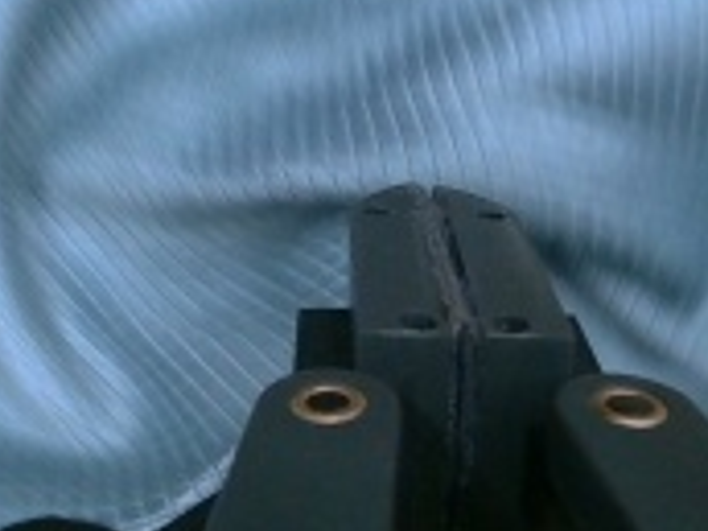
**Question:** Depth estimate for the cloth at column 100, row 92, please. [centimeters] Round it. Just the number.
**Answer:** 16

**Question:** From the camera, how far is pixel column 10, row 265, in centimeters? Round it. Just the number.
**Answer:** 15

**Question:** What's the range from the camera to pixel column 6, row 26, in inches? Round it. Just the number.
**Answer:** 6

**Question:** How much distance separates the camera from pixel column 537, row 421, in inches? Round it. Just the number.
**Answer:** 3

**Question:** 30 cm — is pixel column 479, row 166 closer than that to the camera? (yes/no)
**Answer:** Yes.

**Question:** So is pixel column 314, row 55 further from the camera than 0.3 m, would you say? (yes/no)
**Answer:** No.

